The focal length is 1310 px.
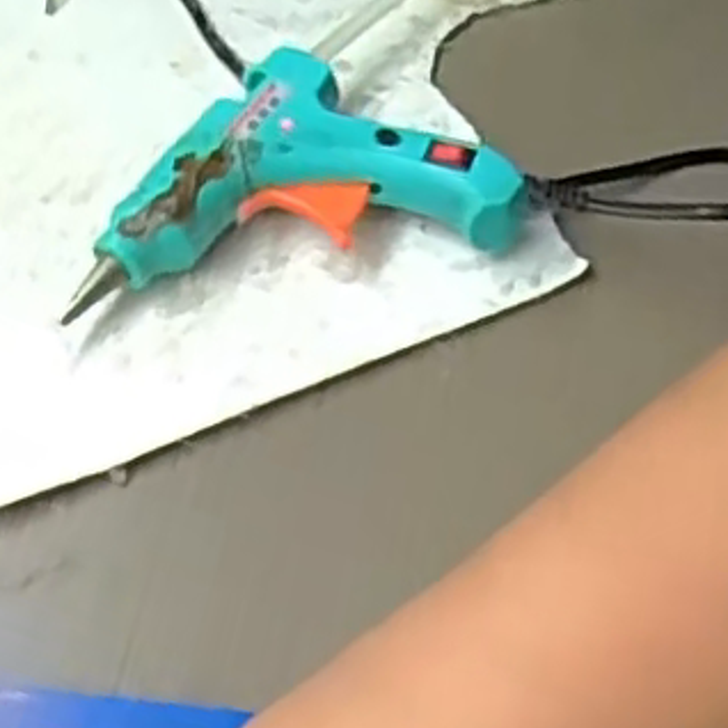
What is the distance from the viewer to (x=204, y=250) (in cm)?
41.2

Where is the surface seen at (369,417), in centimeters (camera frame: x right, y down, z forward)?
(0.2, 1.6, 38.6)

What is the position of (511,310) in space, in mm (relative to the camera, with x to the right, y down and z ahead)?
(46, -17, 406)

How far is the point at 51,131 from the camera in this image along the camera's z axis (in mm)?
450

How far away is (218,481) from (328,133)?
117 millimetres

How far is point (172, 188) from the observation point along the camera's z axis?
0.401 metres

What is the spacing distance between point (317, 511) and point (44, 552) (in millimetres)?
76

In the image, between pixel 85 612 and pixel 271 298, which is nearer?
pixel 85 612

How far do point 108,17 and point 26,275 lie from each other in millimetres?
131

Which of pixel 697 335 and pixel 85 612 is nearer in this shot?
pixel 85 612

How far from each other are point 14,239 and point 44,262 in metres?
0.015

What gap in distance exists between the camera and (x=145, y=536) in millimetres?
360

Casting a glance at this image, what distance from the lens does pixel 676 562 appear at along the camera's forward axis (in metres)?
0.263

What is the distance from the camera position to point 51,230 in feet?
1.383

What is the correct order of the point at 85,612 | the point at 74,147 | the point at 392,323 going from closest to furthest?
the point at 85,612
the point at 392,323
the point at 74,147

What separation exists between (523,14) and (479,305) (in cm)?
15.1

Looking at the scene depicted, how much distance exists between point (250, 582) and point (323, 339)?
0.079 m

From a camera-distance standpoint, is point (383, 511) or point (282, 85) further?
point (282, 85)

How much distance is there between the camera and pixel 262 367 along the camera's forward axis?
0.390 m

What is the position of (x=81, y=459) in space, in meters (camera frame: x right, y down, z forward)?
(-0.079, 0.027, 0.366)

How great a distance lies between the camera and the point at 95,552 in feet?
1.165

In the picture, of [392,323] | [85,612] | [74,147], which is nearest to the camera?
[85,612]

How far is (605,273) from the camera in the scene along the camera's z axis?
1.367ft
